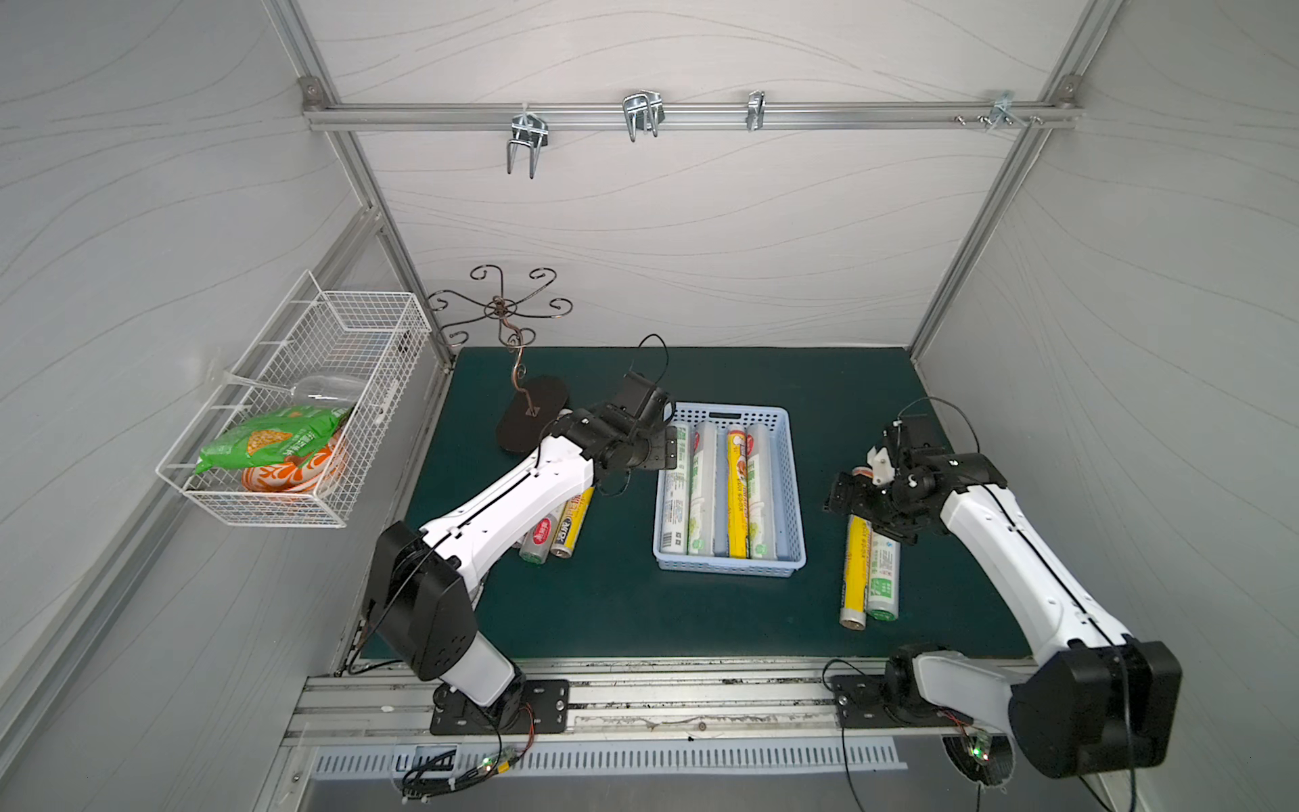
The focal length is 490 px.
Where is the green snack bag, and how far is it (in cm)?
(293, 436), 55.4 cm
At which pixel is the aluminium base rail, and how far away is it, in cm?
(602, 709), 75.6 cm
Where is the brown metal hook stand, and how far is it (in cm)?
(526, 299), 88.2 cm
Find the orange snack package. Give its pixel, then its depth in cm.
(300, 474), 63.6 cm
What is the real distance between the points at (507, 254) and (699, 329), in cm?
48.0
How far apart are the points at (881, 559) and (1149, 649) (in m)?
0.46
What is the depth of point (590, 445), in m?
0.56
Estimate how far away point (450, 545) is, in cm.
44.8
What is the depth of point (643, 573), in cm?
88.3
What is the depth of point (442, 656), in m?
0.44
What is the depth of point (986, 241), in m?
1.01
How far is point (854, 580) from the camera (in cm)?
84.3
